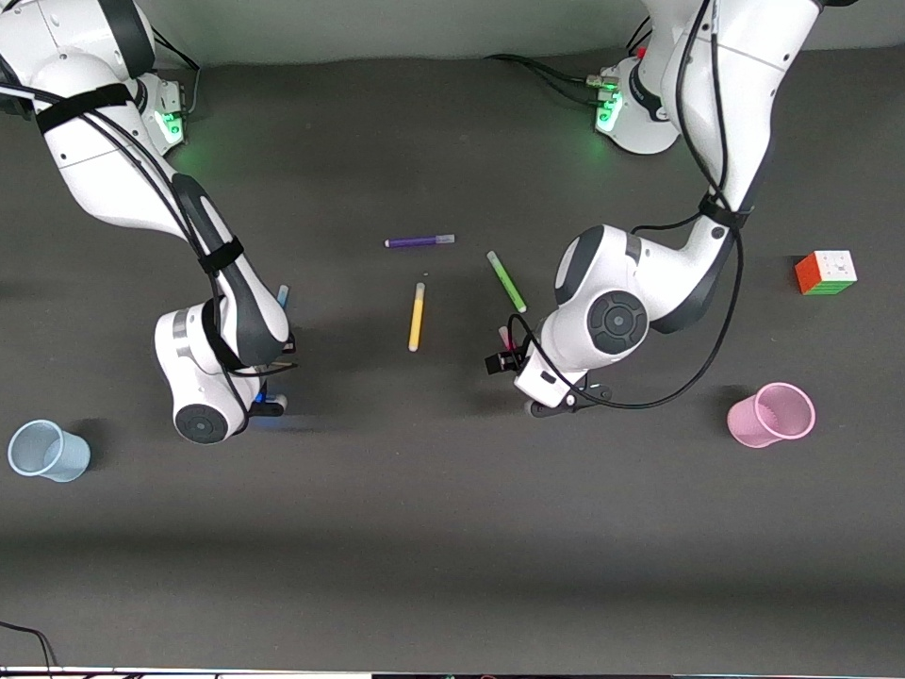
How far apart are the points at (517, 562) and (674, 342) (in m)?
0.477
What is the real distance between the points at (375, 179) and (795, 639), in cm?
103.5
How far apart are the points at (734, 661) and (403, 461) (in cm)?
57.1
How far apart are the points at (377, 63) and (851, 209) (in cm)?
97.4
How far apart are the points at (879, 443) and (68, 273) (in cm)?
146.1
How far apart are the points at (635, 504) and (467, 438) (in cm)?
28.8
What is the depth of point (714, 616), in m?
0.931
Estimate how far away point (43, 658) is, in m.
0.953
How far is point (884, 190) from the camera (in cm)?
117.5
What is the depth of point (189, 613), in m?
0.968
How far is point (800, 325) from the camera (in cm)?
108.8
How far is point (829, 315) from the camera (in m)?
1.090
